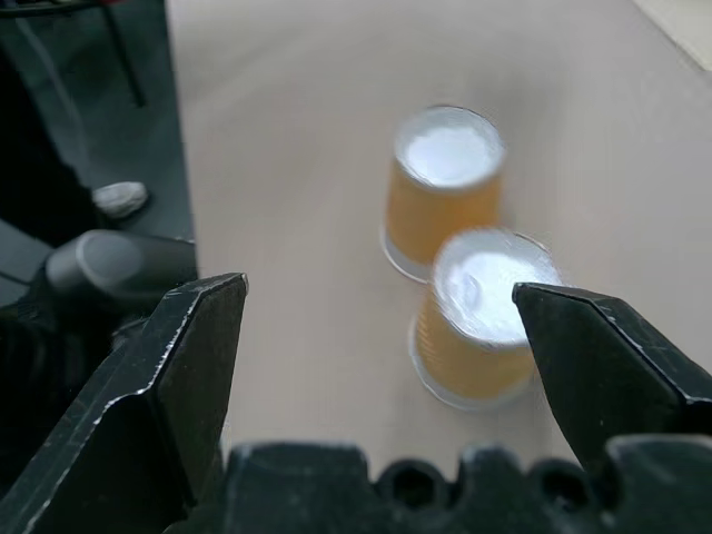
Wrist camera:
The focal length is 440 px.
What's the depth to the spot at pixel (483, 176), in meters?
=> I'd estimate 0.213 meters.
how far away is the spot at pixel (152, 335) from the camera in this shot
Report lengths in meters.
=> Looks like 0.066 meters.
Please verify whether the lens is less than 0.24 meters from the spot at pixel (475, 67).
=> No.
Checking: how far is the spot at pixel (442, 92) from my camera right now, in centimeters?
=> 35.9 centimeters.
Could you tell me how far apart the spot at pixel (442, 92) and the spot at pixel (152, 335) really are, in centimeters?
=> Straight line: 34.7 centimeters.
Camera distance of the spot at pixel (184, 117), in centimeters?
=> That's 36.3 centimeters.
